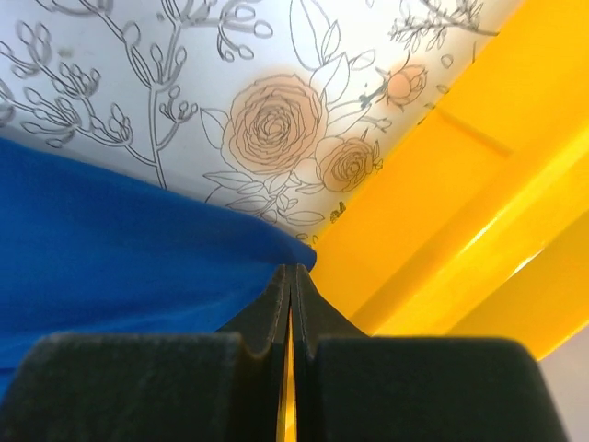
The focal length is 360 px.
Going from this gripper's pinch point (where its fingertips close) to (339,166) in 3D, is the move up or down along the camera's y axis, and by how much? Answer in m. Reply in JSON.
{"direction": "up", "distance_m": 0.045}

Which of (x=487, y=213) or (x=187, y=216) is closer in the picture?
(x=487, y=213)

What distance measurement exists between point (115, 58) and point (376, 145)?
10.5cm

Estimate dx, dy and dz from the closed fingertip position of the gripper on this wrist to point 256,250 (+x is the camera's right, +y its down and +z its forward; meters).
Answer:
(-0.015, -0.008, 0.007)

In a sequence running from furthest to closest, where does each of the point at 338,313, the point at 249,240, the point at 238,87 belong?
the point at 249,240, the point at 238,87, the point at 338,313

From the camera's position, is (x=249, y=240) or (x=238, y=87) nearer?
(x=238, y=87)

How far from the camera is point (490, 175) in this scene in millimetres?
118

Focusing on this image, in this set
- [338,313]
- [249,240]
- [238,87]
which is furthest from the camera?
[249,240]

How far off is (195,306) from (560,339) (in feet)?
0.90

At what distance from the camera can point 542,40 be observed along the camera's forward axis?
0.13 metres

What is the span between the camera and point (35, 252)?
116 millimetres

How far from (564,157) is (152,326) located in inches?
6.29

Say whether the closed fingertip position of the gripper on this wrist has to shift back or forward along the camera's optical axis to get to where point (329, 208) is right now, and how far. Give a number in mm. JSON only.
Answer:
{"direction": "forward", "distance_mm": 22}

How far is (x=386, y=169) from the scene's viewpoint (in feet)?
0.52

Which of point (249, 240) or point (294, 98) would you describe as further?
point (249, 240)

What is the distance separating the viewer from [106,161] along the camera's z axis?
11.5 centimetres

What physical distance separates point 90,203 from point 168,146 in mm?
31

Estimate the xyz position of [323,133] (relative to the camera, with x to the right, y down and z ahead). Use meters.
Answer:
(0.011, -0.036, 0.142)

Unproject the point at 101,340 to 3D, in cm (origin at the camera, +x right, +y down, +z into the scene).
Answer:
(-1.8, 1.1, 3.4)

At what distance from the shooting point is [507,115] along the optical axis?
0.12 metres

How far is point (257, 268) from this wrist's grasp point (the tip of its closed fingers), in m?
0.02

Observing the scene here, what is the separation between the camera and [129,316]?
0.14m

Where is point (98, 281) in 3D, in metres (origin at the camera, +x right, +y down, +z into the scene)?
(-0.071, 0.020, 0.130)

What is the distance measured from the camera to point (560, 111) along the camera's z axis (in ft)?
0.35

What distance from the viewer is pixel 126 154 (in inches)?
4.56

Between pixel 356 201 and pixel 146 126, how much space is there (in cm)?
9.4

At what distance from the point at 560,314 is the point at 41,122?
13.45 inches
